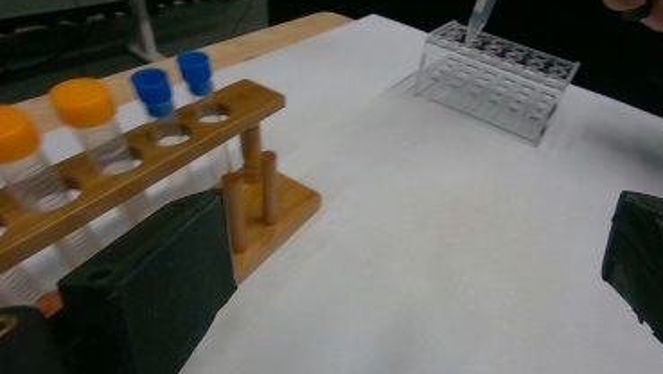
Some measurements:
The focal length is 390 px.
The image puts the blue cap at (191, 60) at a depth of 20.1 cm.
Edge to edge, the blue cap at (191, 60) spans 1.4 cm.
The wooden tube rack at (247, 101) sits 24.4 cm from the camera.
